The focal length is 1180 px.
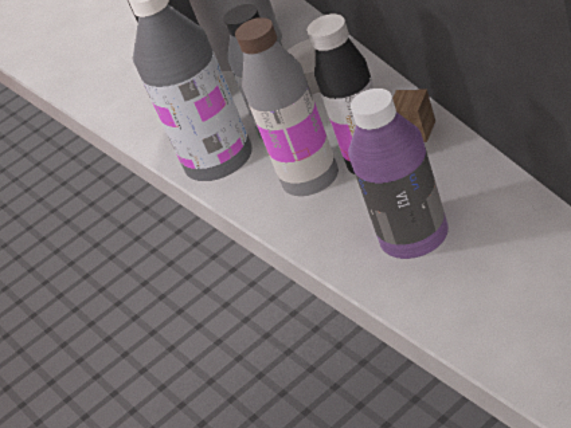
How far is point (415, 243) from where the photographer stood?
34.73 inches

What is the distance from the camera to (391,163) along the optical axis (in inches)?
32.84

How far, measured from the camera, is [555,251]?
852mm

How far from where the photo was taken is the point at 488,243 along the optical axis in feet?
2.88

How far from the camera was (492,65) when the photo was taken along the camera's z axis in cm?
87.6

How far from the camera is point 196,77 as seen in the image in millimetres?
979

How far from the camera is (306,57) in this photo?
1101 mm

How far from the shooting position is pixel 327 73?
92.1cm
